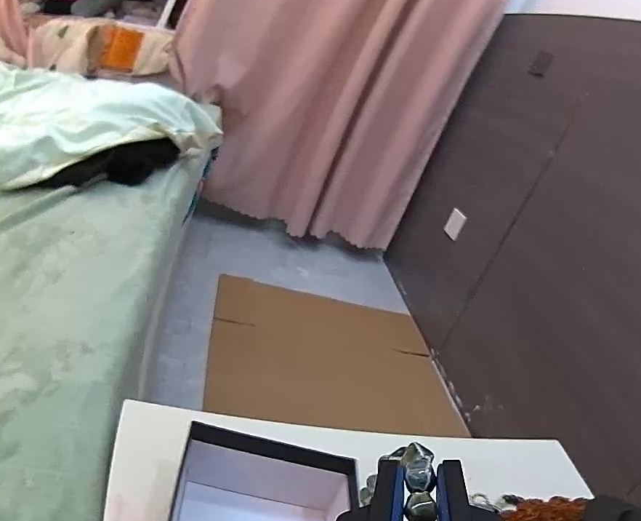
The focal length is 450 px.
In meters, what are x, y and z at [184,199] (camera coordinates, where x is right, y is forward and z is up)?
(-0.256, 0.814, 0.120)

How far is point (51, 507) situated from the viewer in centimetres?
20.5

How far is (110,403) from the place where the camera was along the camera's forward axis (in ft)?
0.996

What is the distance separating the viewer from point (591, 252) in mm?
828

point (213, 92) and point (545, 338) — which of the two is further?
point (213, 92)

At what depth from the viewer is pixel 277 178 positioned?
1614 millimetres

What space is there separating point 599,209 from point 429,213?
76.6cm

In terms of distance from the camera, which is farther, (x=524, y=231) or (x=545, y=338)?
(x=524, y=231)

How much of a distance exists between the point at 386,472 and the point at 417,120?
155.6cm

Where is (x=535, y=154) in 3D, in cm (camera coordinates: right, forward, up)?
(55.8, 109.2, 30.9)

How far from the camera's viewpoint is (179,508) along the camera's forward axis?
213 mm

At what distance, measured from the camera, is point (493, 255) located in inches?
45.55

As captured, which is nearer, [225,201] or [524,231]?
[524,231]

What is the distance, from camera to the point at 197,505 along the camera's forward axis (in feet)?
0.783

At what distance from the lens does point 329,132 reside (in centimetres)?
148.8

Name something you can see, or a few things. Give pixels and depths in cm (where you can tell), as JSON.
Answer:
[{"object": "dark bead bracelet", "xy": [417, 509]}, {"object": "black box", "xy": [268, 455], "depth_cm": 24.0}]

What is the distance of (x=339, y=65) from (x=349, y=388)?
41.22 inches

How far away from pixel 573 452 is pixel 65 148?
1031 mm
